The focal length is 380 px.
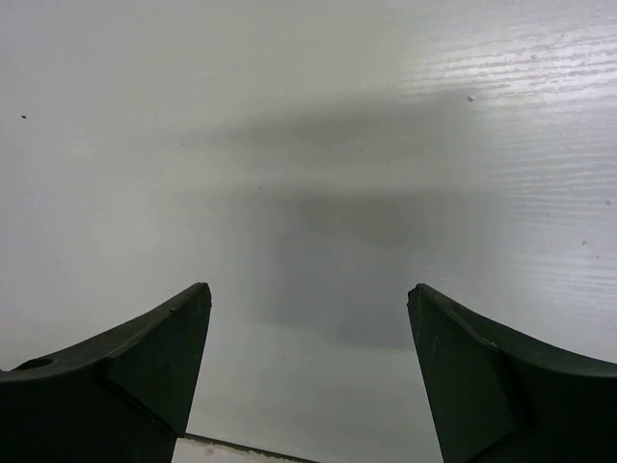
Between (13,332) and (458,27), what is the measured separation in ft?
1.369

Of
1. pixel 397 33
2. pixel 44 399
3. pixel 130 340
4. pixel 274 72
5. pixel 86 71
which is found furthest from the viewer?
pixel 86 71

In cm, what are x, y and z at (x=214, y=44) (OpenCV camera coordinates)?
(-5.4, -10.3, 20.2)

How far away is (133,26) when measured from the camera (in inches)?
8.41

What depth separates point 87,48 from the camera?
0.747ft

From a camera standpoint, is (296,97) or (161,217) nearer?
(296,97)

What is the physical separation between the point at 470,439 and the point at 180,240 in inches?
8.09

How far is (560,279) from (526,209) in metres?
0.038

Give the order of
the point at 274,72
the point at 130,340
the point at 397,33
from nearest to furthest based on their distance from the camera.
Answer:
the point at 130,340, the point at 397,33, the point at 274,72

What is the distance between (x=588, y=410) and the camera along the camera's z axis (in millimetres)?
53

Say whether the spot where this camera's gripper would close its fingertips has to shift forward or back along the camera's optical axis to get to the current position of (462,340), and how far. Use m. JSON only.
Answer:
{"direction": "back", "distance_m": 0.052}

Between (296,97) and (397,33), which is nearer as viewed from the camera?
(397,33)

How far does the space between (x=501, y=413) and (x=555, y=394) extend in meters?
0.020

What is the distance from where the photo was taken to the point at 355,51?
18.1 centimetres

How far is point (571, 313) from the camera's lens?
184 millimetres

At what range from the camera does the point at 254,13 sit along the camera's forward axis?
0.619 ft

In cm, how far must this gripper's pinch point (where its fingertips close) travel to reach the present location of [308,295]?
8.1

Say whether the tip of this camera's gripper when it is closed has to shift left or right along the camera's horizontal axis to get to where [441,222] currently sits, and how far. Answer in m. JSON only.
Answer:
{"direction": "right", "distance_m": 0.066}

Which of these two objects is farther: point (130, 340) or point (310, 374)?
point (310, 374)

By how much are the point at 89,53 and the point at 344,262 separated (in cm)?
20.0

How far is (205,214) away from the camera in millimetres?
235

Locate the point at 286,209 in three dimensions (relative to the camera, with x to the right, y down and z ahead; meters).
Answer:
(-0.016, -0.015, 0.217)

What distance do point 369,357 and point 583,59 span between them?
0.593 ft

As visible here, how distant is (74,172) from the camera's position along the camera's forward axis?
0.853 feet

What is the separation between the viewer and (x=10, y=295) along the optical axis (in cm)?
32.4

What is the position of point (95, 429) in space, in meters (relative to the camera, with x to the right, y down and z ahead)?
(-0.041, 0.036, 0.070)

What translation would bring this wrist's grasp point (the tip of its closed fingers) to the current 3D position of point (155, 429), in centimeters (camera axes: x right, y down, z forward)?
(-3.9, 2.8, -5.2)
